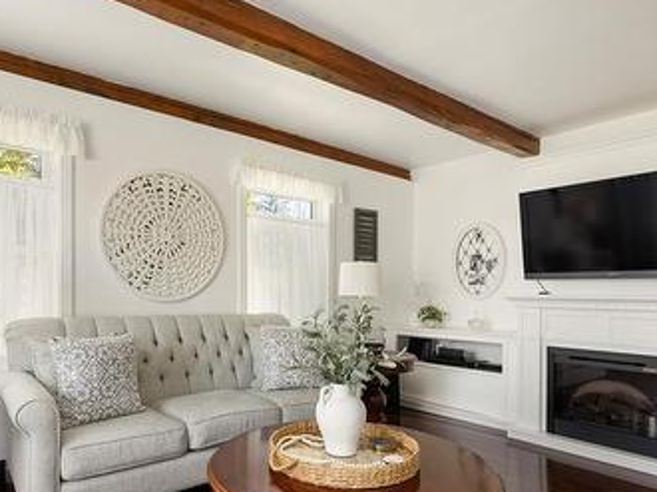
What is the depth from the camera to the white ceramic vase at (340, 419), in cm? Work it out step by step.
Edges: (340, 383), (340, 457)
Real size across the line of sight ≈ 25.9 cm
Size in the image = 457 - 383 = 74 px
Focal length ≈ 460 px
Depth = focal length · real size / size in the image = 460 · 25.9 / 74 = 161.0 cm
